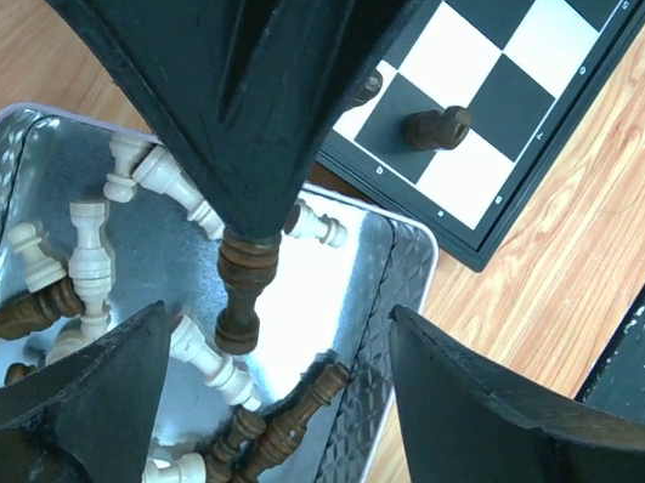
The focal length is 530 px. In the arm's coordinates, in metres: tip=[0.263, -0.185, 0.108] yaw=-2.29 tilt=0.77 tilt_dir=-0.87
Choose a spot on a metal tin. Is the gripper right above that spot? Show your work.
Metal tin: pixel (333, 293)
Spot straight below the gripper: (248, 265)
Error right in the image ≈ 0.042 m
Error up in the image ≈ -0.014 m
Image right, in the arm's axes = (cos(yaw), sin(yaw)) = (cos(-2.29), sin(-2.29)) = (-0.659, -0.752)
Image up, in the arm's axes = (-sin(yaw), cos(yaw)) = (0.752, -0.659)
Move = error right · image right + error up · image up = 0.042 · (-0.659, -0.752) + (-0.014) · (0.752, -0.659) = (-0.038, -0.022) m
Goal = tip + move = (0.263, -0.185) + (-0.038, -0.022) = (0.225, -0.207) m
Distance to move = √((-0.038)² + (-0.022)²) = 0.044 m
Lined up (within 0.02 m)? 0.044 ≥ 0.02, so no
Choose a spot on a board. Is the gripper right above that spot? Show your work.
Board: pixel (515, 37)
Spot straight below the gripper: (248, 265)
Error right in the image ≈ 0.116 m
Error up in the image ≈ 0.104 m
Image right, in the arm's axes = (cos(yaw), sin(yaw)) = (cos(-2.29), sin(-2.29)) = (-0.659, -0.752)
Image up, in the arm's axes = (-sin(yaw), cos(yaw)) = (0.752, -0.659)
Move = error right · image right + error up · image up = 0.116 · (-0.659, -0.752) + 0.104 · (0.752, -0.659) = (0.002, -0.156) m
Goal = tip + move = (0.263, -0.185) + (0.002, -0.156) = (0.265, -0.341) m
Distance to move = √(0.002² + (-0.156)²) = 0.156 m
Lined up (within 0.02 m)? 0.156 ≥ 0.02, so no
